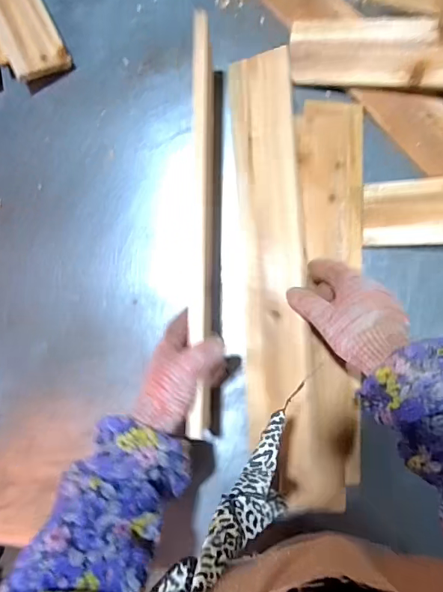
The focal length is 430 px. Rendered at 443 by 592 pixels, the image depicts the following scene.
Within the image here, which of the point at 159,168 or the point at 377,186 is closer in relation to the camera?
the point at 377,186

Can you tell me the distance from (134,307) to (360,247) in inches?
12.53

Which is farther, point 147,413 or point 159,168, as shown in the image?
point 159,168

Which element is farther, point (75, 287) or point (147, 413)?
point (75, 287)

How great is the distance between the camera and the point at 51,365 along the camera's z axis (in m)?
0.60

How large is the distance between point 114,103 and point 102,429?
17.84 inches

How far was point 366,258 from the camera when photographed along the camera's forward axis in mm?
573

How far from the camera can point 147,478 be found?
406 mm

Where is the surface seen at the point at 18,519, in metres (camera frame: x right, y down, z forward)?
(-0.284, 0.312, 0.595)

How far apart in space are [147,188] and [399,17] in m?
0.40

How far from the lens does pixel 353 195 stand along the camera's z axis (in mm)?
563

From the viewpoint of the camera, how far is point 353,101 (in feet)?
1.89

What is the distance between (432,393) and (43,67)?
63.6 cm

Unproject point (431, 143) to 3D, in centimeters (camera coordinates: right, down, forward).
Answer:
(27.3, -19.8, 55.5)

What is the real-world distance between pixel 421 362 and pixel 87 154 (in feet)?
1.69

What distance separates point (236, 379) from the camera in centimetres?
58.6

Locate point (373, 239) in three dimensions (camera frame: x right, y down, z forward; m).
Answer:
(0.202, -0.075, 0.567)

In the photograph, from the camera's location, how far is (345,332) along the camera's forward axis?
0.43 metres

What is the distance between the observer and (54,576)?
355 millimetres

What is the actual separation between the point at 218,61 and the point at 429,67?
0.923ft

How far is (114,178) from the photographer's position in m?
0.62

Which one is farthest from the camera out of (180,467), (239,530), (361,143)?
(361,143)

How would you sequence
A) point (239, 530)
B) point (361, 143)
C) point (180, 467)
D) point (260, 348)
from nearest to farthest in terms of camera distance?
1. point (239, 530)
2. point (180, 467)
3. point (260, 348)
4. point (361, 143)
